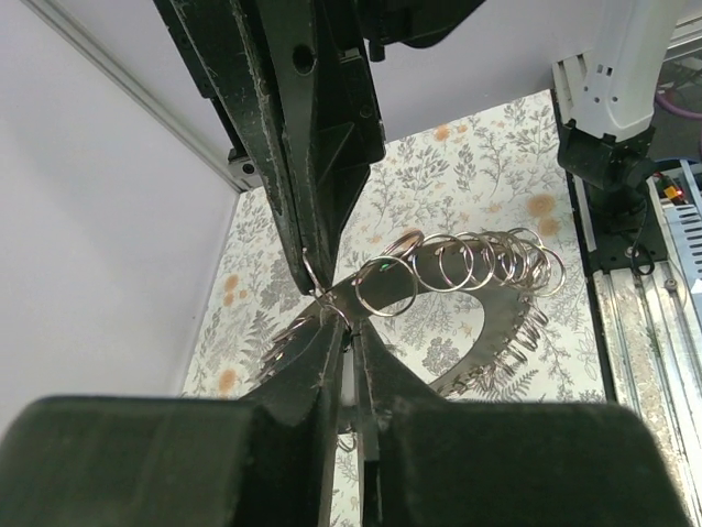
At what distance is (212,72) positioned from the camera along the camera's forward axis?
153 millimetres

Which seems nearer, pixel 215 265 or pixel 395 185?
pixel 395 185

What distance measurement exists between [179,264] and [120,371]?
24.5 cm

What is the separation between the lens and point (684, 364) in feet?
1.430

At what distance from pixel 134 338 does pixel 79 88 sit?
46.3cm

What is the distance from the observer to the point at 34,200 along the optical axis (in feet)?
2.213

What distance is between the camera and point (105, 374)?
71.8 centimetres

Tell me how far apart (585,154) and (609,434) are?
1.682 feet

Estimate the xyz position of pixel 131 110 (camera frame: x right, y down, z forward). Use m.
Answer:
(-0.441, -0.307, 0.858)

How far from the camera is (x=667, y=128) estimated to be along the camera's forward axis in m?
0.573

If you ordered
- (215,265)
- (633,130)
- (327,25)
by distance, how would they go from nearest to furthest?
(327,25)
(633,130)
(215,265)

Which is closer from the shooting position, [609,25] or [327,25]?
[327,25]

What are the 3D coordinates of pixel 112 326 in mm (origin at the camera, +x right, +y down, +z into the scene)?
(-419, 110, 747)

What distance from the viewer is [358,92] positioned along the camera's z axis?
184 millimetres

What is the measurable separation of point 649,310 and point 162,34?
87.3 cm

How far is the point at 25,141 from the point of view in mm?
680

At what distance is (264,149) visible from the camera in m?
0.153

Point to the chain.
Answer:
[474, 262]
